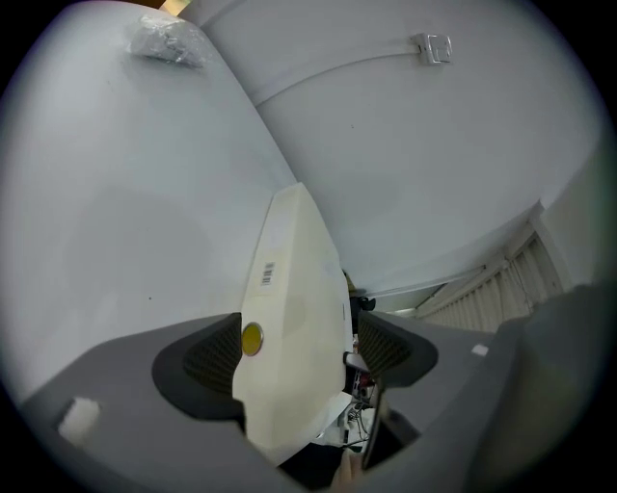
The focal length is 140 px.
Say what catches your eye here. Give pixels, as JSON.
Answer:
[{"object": "slab", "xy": [289, 290]}]

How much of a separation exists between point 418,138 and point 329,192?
36.3cm

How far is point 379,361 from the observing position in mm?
59

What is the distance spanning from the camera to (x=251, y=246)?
0.186 m

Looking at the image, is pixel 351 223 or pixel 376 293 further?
pixel 376 293

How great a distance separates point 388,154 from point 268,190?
414 millimetres

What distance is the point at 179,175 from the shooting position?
0.354 feet

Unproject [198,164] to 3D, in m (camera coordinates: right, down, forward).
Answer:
(-0.122, -0.090, 0.128)

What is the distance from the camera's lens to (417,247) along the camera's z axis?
0.785m

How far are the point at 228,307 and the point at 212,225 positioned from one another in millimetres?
87

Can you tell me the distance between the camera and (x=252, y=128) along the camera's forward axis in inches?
9.57

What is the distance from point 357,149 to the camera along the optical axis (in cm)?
39.6

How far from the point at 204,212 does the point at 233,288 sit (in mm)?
87

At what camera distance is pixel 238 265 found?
0.159 metres

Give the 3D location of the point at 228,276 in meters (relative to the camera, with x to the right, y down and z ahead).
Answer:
(-0.084, 0.035, 0.143)

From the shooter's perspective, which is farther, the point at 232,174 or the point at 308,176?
the point at 308,176

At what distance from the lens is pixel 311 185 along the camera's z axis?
0.509 metres

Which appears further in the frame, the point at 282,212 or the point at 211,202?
the point at 282,212
